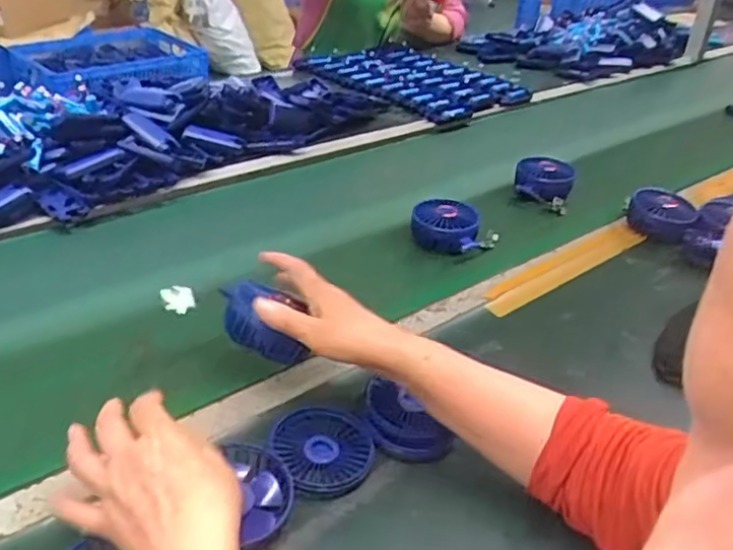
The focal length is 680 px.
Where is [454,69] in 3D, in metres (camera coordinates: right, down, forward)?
(0.194, -0.453, 1.489)

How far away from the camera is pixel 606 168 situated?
1.116 meters

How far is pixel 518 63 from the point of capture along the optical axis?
162.1 centimetres

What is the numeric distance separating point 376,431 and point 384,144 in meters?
0.693

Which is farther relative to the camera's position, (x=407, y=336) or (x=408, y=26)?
(x=408, y=26)

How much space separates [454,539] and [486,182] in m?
0.793

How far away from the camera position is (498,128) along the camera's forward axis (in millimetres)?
1307

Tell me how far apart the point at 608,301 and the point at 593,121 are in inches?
25.28

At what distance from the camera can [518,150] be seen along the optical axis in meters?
1.264

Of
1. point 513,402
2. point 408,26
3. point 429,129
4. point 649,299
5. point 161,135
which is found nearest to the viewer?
point 513,402

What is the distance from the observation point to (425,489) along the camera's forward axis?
0.556m

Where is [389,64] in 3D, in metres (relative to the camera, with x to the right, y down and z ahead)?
(0.049, -0.448, 1.436)

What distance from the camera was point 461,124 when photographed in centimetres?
128.2

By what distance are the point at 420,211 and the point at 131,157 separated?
40.0 cm

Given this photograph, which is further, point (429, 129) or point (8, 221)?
point (429, 129)

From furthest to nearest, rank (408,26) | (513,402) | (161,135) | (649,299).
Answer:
(408,26)
(161,135)
(649,299)
(513,402)

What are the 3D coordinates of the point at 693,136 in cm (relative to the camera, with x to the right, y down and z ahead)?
(61.8, -26.2, 127.7)

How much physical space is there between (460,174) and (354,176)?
20.1cm

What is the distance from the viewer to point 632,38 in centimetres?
176.4

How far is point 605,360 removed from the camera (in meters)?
0.726

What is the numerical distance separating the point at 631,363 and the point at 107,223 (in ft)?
2.111

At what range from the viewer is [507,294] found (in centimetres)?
77.6
